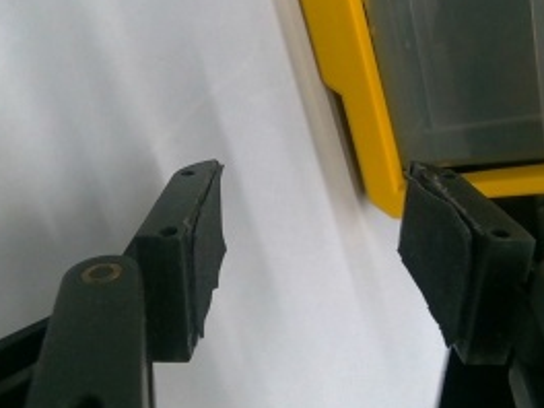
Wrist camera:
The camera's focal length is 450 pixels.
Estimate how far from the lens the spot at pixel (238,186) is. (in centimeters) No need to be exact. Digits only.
16

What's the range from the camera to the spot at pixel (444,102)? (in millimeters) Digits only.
206

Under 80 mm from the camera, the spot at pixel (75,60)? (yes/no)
no

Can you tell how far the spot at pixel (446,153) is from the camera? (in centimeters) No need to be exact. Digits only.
22

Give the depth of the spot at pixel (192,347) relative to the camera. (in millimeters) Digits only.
78

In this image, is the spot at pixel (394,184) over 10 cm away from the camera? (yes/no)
yes

